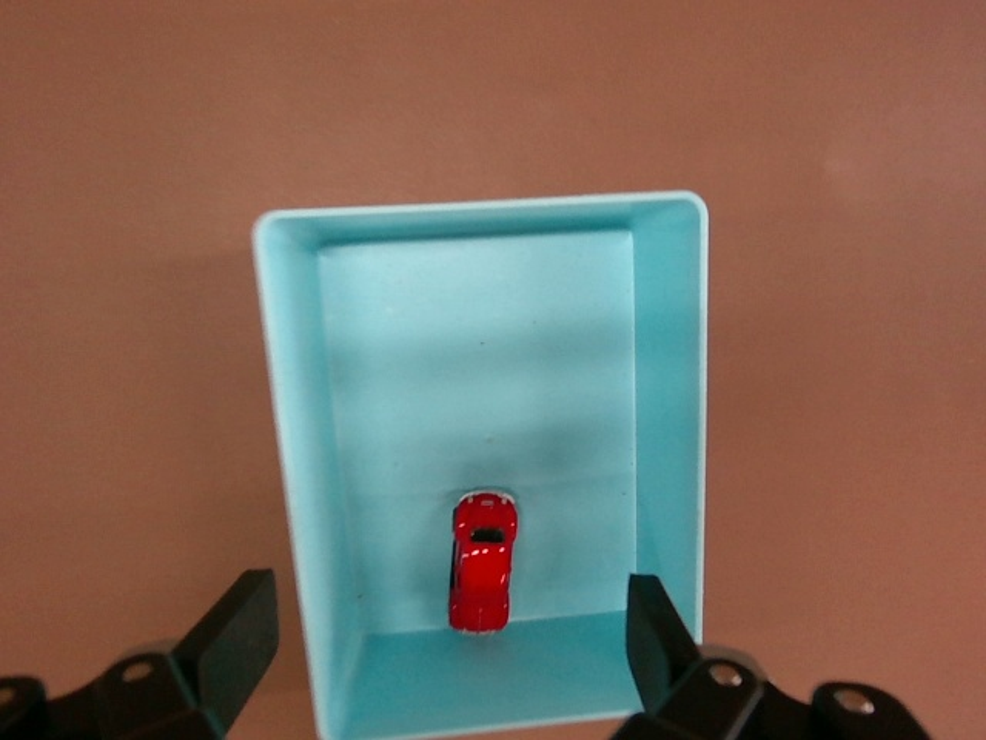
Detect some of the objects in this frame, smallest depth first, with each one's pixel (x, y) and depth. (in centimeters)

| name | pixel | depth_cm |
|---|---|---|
| red toy car | [484, 521] | 41.8 |
| light blue plastic bin | [550, 353] | 42.9 |

